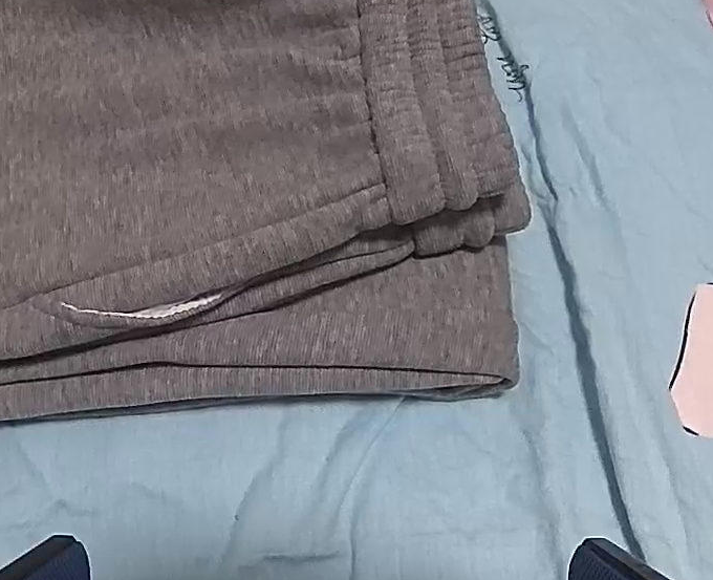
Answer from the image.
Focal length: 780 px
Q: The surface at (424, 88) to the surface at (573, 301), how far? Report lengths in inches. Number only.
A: 5.4
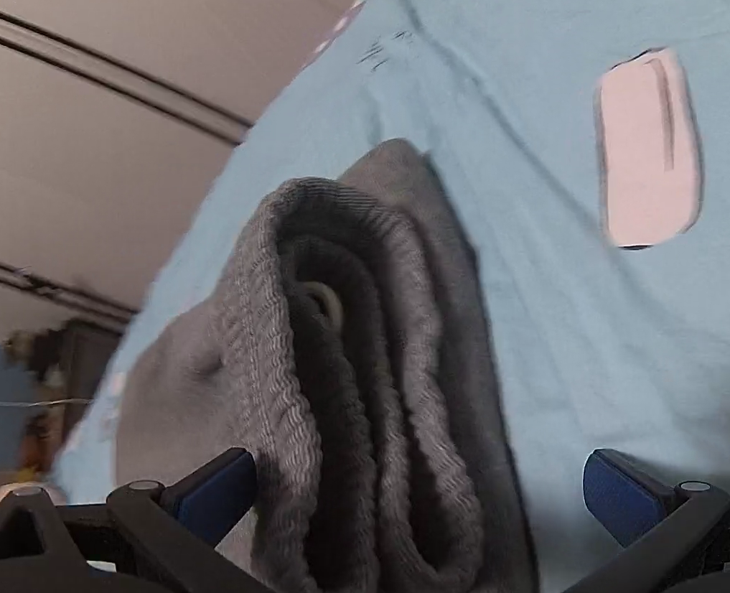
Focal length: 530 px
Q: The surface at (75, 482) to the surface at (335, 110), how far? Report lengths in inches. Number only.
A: 37.2
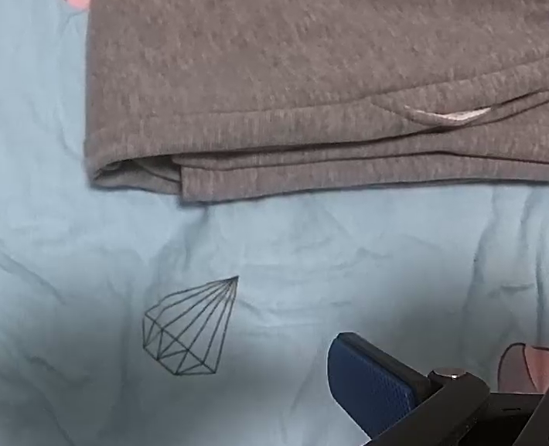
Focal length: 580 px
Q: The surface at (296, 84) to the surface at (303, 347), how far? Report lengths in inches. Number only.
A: 6.0
